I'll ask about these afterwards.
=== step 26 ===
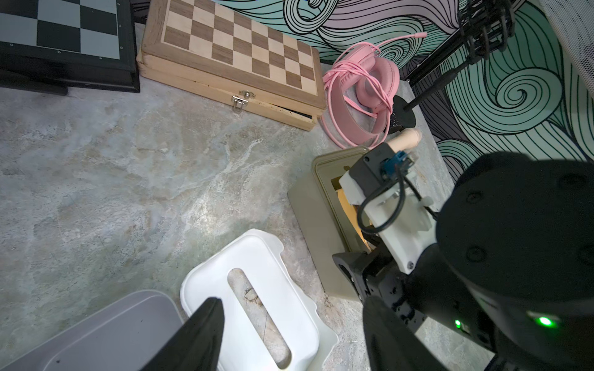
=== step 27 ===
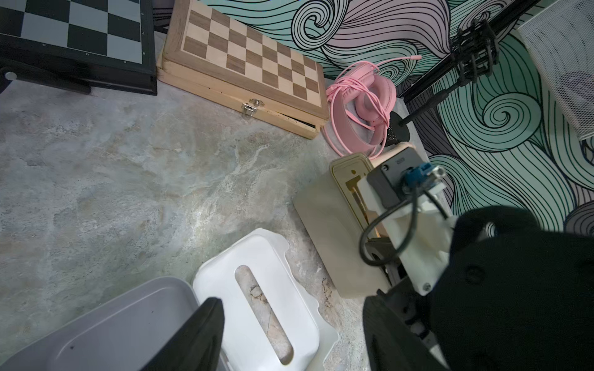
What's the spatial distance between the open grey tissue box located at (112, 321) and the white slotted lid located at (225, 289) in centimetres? about 11.2 centimetres
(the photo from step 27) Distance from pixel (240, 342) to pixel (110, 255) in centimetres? about 17.5 centimetres
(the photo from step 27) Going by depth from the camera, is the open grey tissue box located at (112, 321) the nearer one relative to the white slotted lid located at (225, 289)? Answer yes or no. yes
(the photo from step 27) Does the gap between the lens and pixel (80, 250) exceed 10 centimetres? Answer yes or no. yes
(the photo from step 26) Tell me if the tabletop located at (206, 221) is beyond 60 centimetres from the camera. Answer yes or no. no
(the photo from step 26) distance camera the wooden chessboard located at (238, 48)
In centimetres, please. about 33.6 centimetres
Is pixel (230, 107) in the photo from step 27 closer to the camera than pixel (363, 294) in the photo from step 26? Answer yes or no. no
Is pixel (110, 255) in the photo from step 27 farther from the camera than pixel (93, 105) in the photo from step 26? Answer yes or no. no
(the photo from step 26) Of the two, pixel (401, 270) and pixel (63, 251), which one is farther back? pixel (63, 251)
